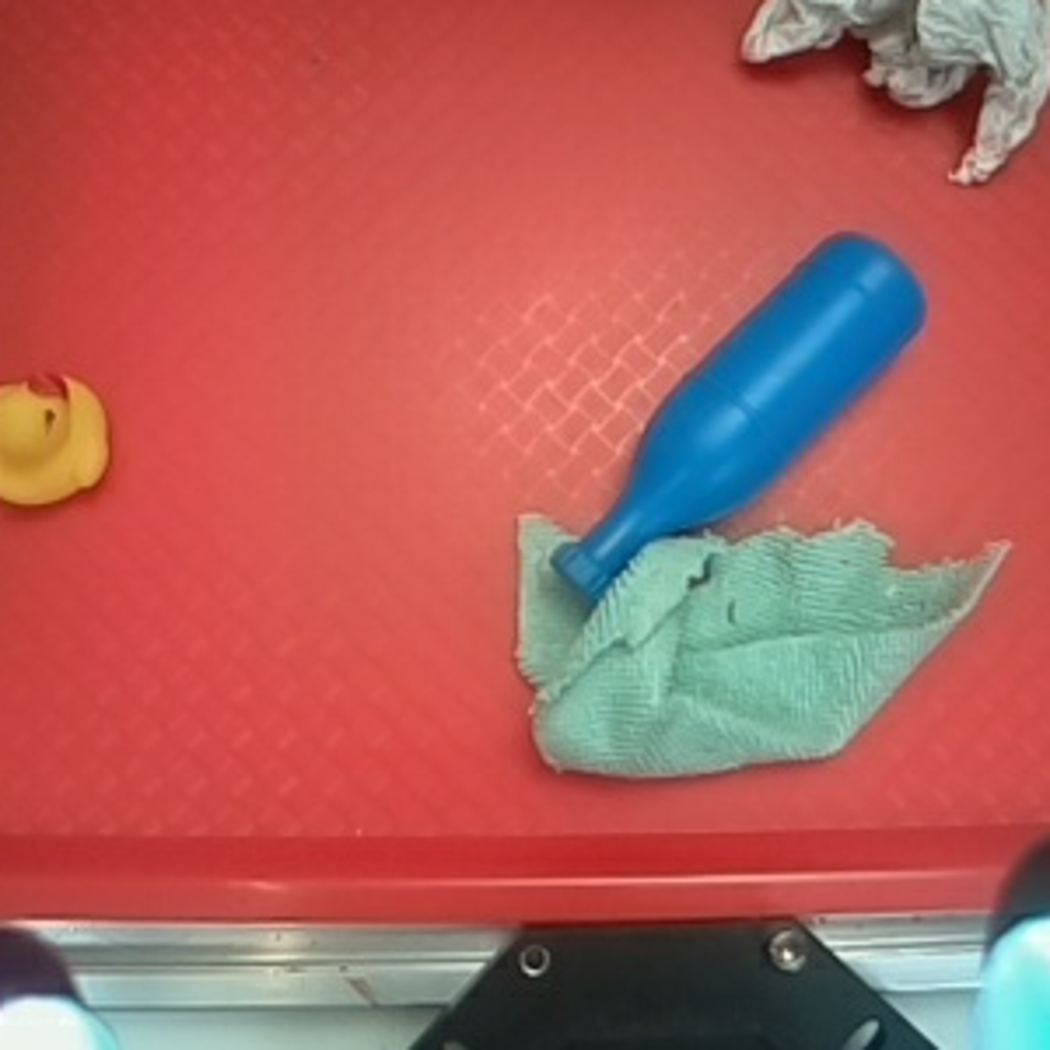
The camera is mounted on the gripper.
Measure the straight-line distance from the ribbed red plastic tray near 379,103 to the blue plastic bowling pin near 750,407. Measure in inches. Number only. 5.3
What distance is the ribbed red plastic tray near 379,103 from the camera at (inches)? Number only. 12.3
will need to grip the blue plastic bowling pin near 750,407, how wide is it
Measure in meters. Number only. 0.033
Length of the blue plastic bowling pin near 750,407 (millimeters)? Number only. 114
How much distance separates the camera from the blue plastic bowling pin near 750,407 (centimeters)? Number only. 27.7
